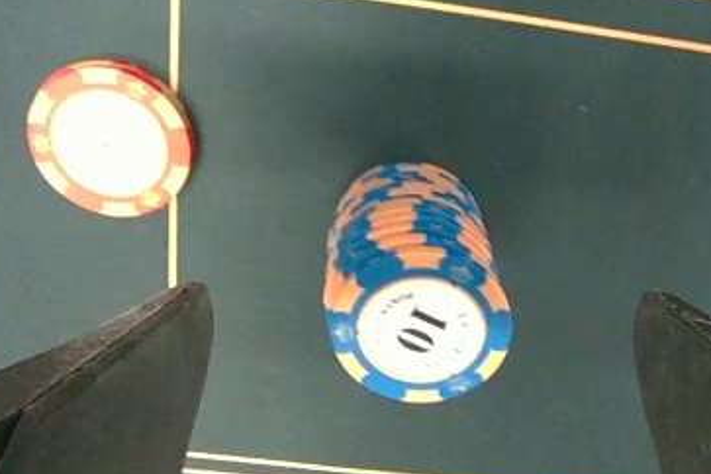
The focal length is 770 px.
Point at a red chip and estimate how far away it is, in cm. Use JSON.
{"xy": [112, 138], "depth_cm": 19.0}
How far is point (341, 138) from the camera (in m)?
0.20
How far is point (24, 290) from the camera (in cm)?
21.6
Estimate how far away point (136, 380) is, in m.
0.11
